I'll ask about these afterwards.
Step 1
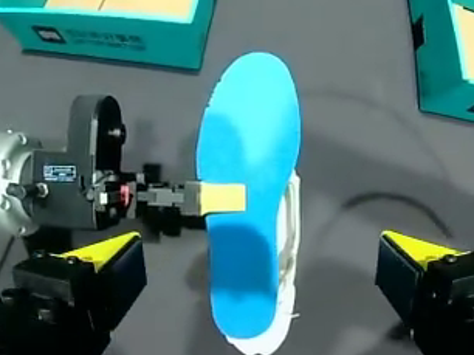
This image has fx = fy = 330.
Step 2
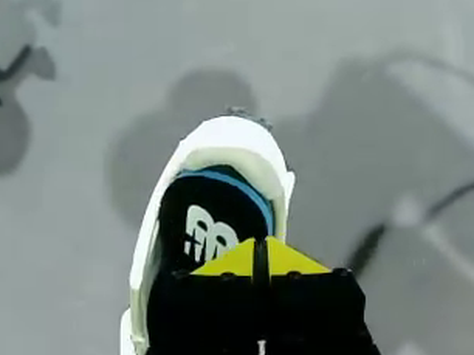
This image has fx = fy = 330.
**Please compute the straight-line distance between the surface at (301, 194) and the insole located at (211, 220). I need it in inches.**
The straight-line distance between the surface at (301, 194) and the insole located at (211, 220) is 4.5 in.

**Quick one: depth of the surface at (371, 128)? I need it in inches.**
The estimated depth of the surface at (371, 128) from the camera is 10.3 in.

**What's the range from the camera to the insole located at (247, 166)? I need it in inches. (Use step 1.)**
Seen from the camera, the insole located at (247, 166) lies at a depth of 10.9 in.

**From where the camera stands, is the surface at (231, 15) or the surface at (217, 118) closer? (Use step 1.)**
Of the surface at (231, 15) and the surface at (217, 118), the camera is closer to the surface at (217, 118).

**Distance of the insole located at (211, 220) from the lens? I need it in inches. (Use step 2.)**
Looking through the camera, the insole located at (211, 220) is about 6.5 in away.

